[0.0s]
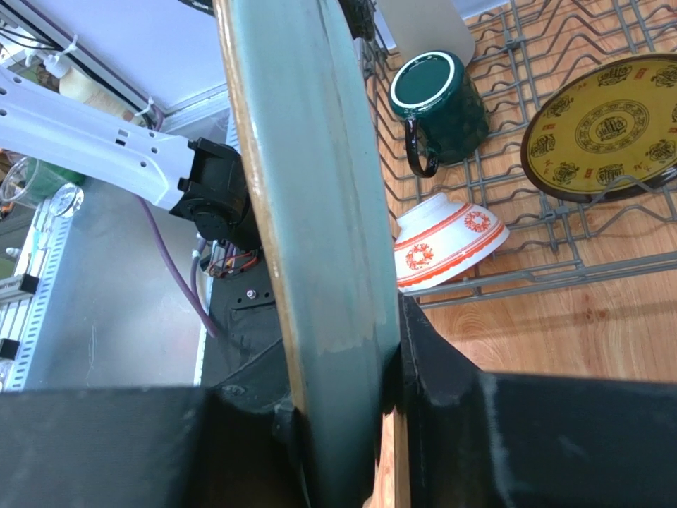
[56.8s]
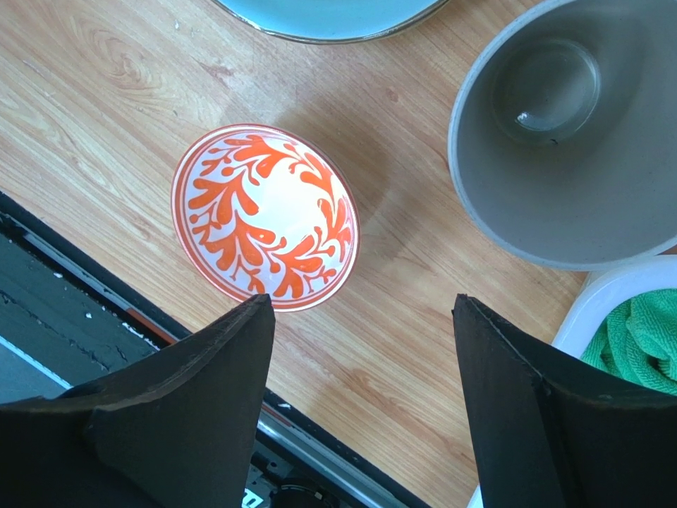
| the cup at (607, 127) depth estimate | 22.0 centimeters |
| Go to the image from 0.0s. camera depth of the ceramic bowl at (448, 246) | 35.9 centimeters |
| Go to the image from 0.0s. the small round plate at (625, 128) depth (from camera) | 35.7 centimeters |
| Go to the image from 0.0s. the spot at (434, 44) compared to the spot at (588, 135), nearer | the spot at (588, 135) |
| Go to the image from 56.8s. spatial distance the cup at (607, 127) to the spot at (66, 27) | 33.8 centimeters |
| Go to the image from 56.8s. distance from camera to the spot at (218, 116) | 30.5 centimeters |
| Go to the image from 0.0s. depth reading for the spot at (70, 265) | 77.5 centimeters |
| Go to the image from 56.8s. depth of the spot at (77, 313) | 42.5 centimeters |
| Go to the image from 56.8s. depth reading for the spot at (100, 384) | 8.1 centimeters |
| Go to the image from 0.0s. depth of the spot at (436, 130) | 45.4 centimeters |
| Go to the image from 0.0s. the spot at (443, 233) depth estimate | 36.5 centimeters |
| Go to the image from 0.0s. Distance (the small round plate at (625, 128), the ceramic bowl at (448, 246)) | 17.7 centimeters |
